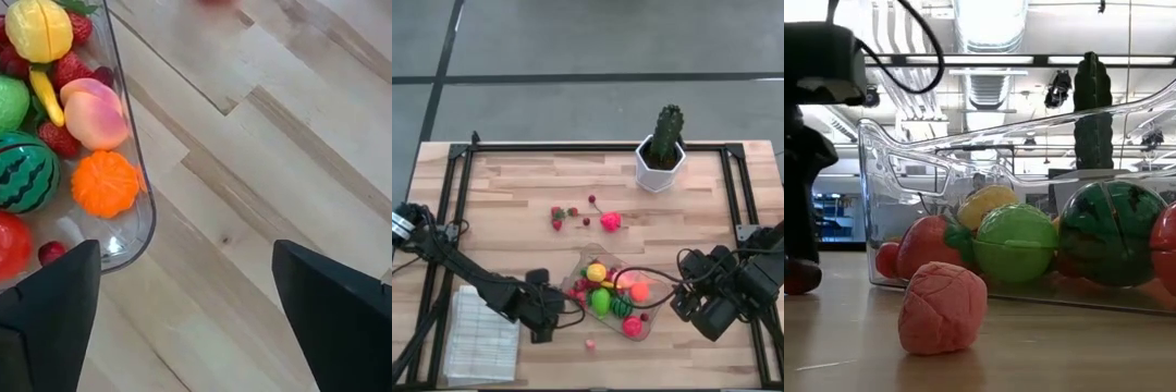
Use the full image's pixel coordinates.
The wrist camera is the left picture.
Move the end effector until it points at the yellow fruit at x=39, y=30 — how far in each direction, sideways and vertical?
101 mm left, then 76 mm up
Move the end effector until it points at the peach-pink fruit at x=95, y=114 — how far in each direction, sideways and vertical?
62 mm left, then 17 mm up
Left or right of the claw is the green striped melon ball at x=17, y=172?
left
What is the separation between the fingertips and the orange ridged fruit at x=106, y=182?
about 167 mm
